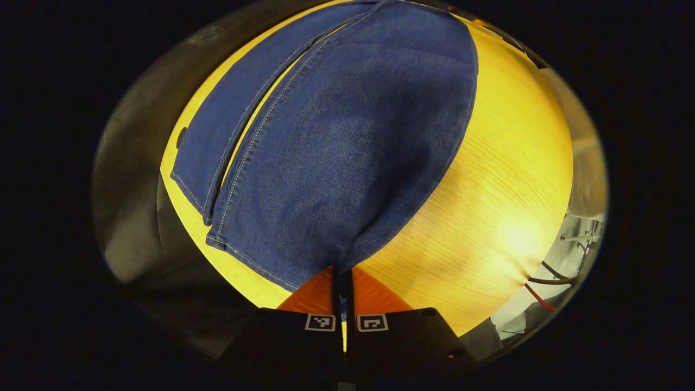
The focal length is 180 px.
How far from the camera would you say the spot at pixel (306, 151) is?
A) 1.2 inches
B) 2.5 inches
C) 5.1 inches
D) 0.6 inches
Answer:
C) 5.1 inches
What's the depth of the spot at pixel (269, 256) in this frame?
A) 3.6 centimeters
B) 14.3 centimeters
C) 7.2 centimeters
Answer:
B) 14.3 centimeters
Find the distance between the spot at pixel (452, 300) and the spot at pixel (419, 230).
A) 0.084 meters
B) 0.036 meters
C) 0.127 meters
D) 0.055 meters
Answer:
A) 0.084 meters
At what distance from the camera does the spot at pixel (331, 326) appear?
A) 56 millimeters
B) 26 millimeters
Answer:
A) 56 millimeters
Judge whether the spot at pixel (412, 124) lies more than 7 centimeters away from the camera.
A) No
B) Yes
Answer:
B) Yes
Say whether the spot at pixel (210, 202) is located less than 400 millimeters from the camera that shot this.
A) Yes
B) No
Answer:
A) Yes
